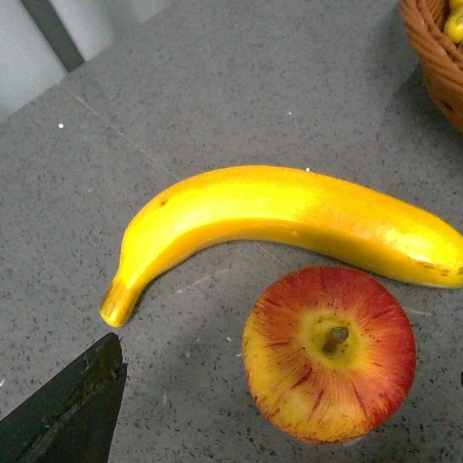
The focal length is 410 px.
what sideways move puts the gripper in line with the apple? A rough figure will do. right: 2 cm
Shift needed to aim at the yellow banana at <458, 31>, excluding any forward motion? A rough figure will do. right: 12 cm / up: 6 cm
